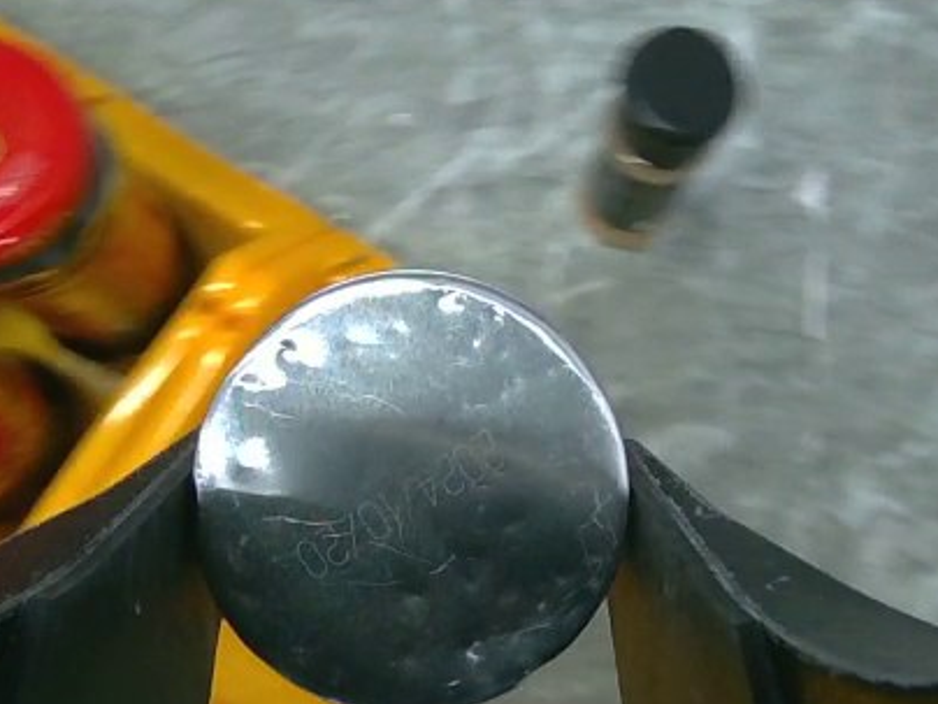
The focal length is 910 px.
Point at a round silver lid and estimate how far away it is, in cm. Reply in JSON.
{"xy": [412, 465], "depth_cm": 12.1}
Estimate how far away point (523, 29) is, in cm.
40.2
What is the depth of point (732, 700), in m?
0.080
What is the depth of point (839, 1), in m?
0.408
